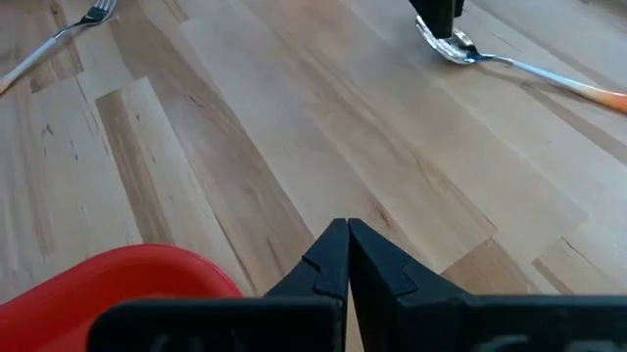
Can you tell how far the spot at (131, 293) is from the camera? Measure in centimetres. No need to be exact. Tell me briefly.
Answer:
The distance from the camera to the spot at (131, 293) is 17 centimetres.
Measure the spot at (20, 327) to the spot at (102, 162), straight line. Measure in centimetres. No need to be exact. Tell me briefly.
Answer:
Straight-line distance, the spot at (20, 327) to the spot at (102, 162): 11 centimetres.
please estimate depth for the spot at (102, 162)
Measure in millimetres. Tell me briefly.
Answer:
The spot at (102, 162) lies at roughly 220 millimetres from the camera.
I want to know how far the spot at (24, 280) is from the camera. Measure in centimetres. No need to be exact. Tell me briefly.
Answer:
The spot at (24, 280) has a depth from the camera of 18 centimetres.
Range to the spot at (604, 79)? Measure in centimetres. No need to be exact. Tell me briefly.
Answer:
The spot at (604, 79) is at a depth of 22 centimetres.
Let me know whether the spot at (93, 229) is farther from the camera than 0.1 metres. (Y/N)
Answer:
Y
